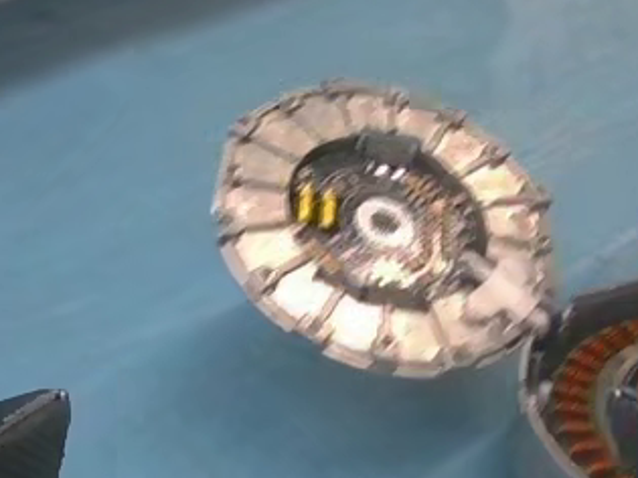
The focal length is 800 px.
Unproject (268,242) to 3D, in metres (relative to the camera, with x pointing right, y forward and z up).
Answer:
(-0.013, 0.193, -0.001)

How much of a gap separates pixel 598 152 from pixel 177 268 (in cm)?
18.1

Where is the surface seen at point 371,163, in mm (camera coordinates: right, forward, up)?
(14, 223, 20)

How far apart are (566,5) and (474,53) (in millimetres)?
99

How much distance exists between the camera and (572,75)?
41.4cm

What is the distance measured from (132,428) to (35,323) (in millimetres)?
65

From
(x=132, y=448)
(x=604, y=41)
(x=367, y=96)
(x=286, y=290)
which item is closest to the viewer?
(x=286, y=290)

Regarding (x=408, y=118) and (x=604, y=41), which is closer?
(x=408, y=118)

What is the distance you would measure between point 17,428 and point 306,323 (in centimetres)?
10.3

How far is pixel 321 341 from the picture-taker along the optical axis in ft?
0.586

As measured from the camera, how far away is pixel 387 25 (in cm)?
49.0

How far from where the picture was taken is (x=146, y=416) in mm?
219

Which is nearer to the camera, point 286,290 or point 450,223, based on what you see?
point 286,290

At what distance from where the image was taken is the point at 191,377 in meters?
0.231

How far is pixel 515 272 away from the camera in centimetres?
20.4

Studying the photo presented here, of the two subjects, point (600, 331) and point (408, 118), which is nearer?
point (600, 331)

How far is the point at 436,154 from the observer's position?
0.739 ft

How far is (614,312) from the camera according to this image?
205mm

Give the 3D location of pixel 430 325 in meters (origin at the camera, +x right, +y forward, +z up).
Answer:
(0.026, 0.191, -0.021)

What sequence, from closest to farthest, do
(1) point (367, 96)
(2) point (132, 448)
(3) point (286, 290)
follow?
(3) point (286, 290), (2) point (132, 448), (1) point (367, 96)

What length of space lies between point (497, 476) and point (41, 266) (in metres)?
0.178

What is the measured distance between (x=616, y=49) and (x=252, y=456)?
0.329 metres

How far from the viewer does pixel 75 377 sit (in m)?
0.233
